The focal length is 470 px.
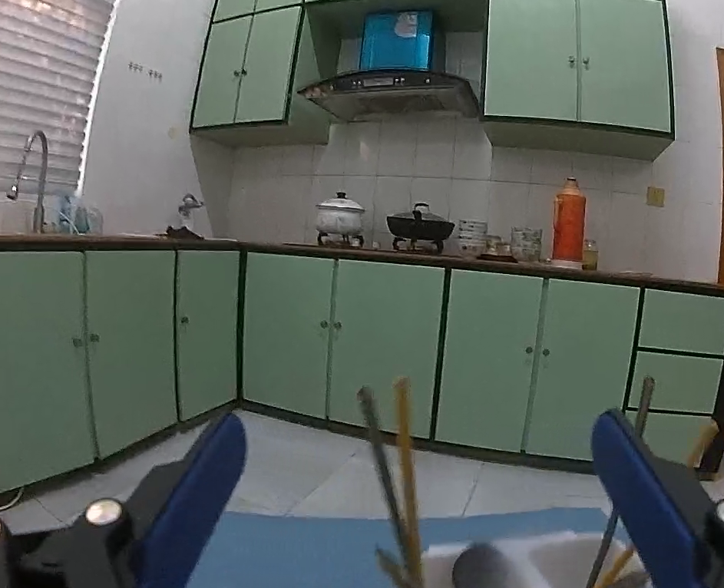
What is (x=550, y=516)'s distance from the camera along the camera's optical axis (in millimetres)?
497

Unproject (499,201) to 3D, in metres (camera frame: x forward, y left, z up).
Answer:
(2.216, -0.666, 0.455)

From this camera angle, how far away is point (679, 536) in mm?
69

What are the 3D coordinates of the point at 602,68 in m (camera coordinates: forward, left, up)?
(1.566, -0.940, 0.916)

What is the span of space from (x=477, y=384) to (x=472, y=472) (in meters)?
0.346

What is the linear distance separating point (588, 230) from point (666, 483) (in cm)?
224.5

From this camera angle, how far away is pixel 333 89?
202.4 centimetres

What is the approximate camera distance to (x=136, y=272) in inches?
60.44

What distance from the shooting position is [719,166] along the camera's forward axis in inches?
69.54

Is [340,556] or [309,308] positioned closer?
[340,556]

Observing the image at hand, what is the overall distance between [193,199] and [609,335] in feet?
6.739

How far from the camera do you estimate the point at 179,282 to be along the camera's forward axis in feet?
5.787

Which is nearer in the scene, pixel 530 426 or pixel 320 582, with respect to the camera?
pixel 320 582

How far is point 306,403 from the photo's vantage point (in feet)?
6.802

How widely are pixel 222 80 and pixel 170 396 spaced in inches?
63.70

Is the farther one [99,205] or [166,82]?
[166,82]

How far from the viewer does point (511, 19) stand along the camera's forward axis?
66.52 inches

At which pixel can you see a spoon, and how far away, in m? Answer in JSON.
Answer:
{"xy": [479, 578], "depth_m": 0.247}
